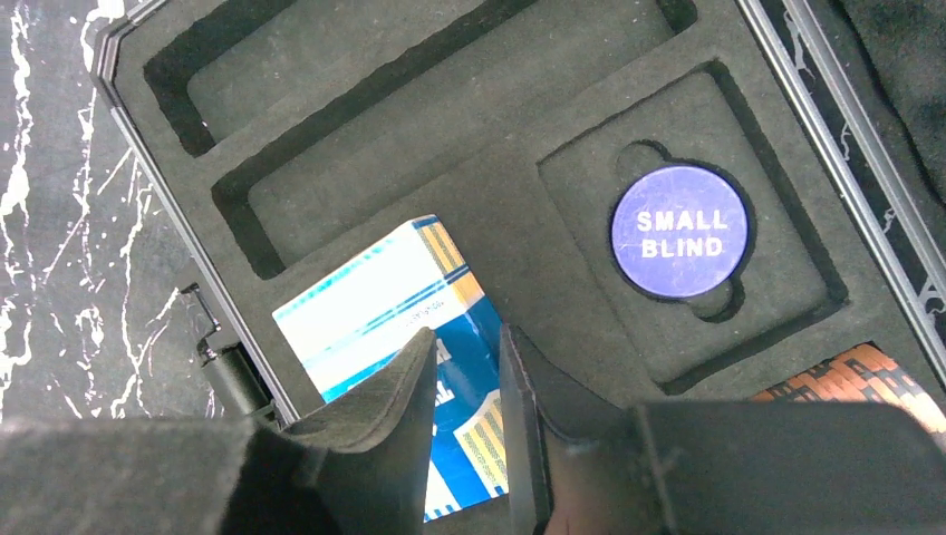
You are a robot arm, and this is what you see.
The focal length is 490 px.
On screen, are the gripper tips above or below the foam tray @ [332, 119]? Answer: below
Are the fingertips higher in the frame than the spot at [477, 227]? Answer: no
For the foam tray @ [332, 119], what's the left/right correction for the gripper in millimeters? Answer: 49 millimetres left
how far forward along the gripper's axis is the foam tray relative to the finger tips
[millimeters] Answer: roughly 78 millimetres
